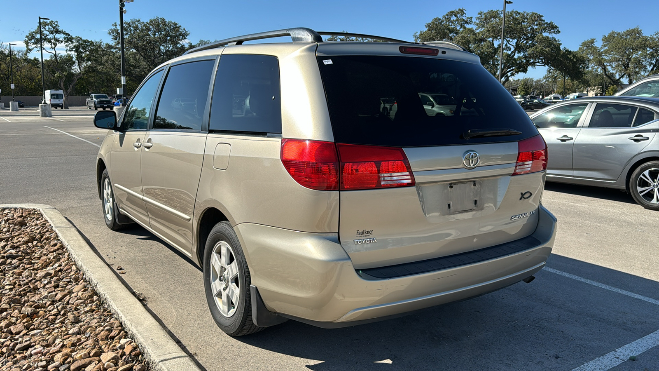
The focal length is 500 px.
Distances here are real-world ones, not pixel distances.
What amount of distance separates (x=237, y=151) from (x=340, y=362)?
56.3 inches

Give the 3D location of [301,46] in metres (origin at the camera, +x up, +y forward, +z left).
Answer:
(0.80, 2.91, 0.16)

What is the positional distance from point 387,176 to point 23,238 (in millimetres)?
4700

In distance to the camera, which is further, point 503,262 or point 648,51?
point 648,51

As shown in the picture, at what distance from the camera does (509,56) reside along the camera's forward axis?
185ft

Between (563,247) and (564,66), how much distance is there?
185ft

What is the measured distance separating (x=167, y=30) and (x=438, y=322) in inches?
2718

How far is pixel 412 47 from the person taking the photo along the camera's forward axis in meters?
3.08

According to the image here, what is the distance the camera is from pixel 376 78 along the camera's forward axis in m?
2.85

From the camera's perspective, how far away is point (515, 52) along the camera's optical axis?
56562mm

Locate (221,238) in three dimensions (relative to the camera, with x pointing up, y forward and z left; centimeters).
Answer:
(-34, 323, 69)

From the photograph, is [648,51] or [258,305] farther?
[648,51]

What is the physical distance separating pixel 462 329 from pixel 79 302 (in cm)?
287

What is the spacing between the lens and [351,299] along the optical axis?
2580 mm

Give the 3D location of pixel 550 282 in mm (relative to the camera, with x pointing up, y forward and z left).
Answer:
(-840, 4379, -1919)

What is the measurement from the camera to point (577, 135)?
816cm

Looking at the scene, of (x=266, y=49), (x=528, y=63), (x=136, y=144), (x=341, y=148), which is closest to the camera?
(x=341, y=148)

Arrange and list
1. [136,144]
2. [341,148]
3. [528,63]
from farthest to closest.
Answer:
1. [528,63]
2. [136,144]
3. [341,148]

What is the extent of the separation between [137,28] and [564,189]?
65534 mm

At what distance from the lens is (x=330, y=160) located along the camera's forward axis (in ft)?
8.40

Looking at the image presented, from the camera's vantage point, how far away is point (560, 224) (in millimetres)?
6324

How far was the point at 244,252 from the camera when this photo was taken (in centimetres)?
297

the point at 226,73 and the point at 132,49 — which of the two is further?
the point at 132,49
